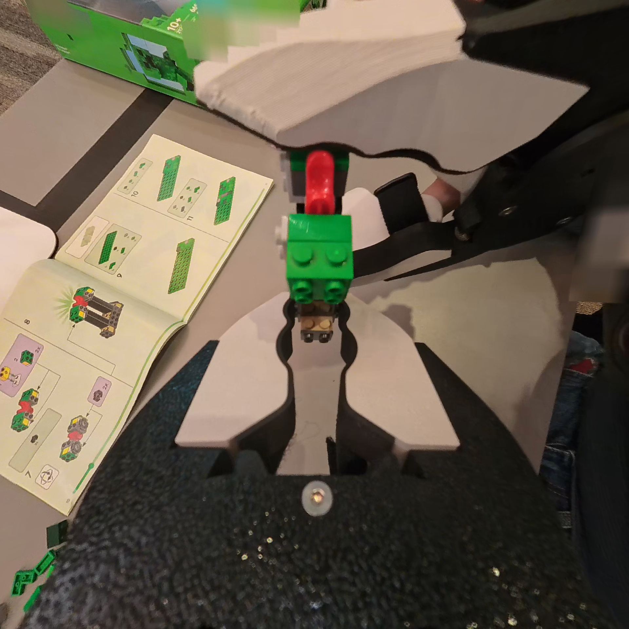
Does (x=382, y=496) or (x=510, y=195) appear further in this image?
(x=510, y=195)

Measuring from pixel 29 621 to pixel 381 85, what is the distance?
0.111 m

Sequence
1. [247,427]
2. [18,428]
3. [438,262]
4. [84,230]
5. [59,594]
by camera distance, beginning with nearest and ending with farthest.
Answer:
[59,594] < [247,427] < [438,262] < [18,428] < [84,230]

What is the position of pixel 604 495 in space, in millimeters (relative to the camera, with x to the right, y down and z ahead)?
(247, 154, 224)

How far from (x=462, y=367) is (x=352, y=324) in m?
0.214

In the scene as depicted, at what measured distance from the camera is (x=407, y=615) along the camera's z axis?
0.038 m

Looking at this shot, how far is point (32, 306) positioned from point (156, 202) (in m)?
0.167

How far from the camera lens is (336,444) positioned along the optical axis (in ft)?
0.802

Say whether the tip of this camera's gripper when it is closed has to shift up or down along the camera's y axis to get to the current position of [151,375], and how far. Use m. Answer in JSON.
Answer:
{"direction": "down", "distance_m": 0.070}

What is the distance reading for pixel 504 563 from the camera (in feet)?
0.138

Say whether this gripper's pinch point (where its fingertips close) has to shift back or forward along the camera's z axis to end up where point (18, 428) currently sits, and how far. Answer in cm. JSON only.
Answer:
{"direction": "forward", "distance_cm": 10.5}

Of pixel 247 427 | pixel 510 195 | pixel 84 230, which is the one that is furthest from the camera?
pixel 84 230

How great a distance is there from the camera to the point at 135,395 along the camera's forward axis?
250 millimetres

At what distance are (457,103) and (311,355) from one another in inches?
9.01

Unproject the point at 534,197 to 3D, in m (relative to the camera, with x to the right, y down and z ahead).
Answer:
(0.083, -0.044, 0.099)

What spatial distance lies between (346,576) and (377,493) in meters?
0.013

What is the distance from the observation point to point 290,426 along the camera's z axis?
7.7cm

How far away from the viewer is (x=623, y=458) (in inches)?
8.73

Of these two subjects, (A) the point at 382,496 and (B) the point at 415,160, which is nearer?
(A) the point at 382,496

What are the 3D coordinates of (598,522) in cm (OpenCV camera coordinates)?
(24.0, 17.6, 22.3)

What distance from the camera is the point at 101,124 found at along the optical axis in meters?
0.354

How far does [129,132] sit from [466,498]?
0.492m

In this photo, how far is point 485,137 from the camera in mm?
72

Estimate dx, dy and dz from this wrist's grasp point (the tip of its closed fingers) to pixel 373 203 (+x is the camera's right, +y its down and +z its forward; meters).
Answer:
(0.035, -0.057, 0.013)

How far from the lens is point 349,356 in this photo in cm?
10.1

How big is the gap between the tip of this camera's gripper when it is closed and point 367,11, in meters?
0.106

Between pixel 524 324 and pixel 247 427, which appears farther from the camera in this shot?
pixel 524 324
